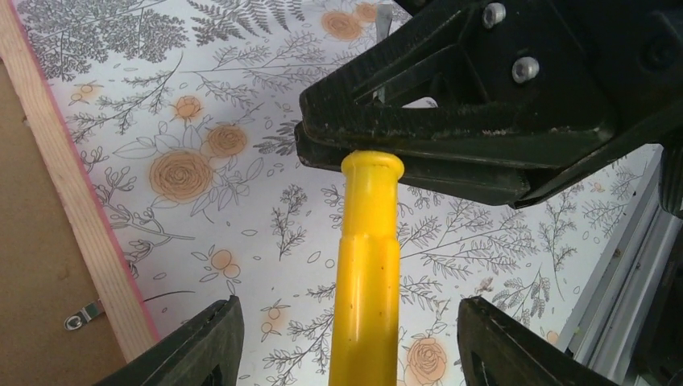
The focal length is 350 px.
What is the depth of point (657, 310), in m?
0.280
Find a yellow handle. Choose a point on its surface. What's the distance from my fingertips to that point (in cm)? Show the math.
Where the fingertips would meet: at (349, 317), depth ≈ 9.5 cm
Yellow handle: at (366, 299), depth ≈ 8.9 cm
Ahead = object depth - fingertip depth = 8.9 - 9.5 = -0.6 cm
Right of the fingertips ≈ 0.4 cm
Down from the fingertips ≈ -0.7 cm
Total distance = √(ahead² + right² + down²) = √((-0.6)² + 0.4² + (-0.7)²) = 1.0 cm
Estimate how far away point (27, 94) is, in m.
0.209
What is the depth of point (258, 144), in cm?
25.8
